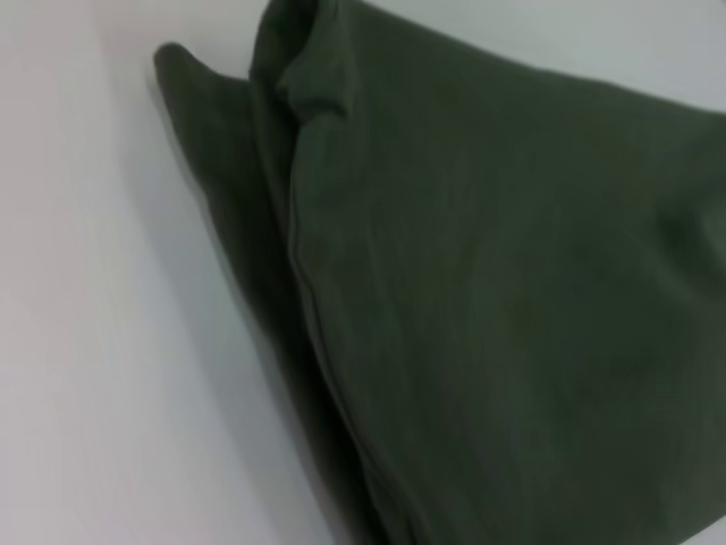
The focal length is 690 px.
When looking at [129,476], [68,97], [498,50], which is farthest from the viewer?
[498,50]

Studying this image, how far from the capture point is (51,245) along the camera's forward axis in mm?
200

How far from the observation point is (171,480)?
0.580 feet

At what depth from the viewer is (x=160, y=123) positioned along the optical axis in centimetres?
25.3

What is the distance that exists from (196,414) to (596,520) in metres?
0.15

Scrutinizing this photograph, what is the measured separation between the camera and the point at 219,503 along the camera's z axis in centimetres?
18.0

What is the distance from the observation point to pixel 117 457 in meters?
0.17

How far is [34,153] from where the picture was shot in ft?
0.71

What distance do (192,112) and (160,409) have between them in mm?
118

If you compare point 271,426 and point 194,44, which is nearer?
point 271,426

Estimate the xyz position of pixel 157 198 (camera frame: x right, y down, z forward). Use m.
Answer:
(-0.066, -0.026, 0.231)

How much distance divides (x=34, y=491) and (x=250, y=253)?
0.329ft

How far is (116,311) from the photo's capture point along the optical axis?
7.78 inches

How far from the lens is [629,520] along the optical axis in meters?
0.25

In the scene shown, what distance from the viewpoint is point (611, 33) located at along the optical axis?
23.32 inches

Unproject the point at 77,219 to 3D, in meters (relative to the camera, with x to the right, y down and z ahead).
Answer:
(-0.084, -0.017, 0.210)

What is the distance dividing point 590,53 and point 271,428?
0.45m

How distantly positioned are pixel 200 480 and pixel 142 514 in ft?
0.06

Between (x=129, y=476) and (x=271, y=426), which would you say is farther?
(x=271, y=426)

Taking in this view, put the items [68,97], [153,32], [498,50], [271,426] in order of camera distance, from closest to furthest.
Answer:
1. [271,426]
2. [68,97]
3. [153,32]
4. [498,50]

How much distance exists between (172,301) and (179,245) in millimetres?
22

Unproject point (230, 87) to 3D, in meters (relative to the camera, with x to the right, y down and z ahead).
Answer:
(-0.048, -0.073, 0.268)

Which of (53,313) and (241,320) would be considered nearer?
(53,313)
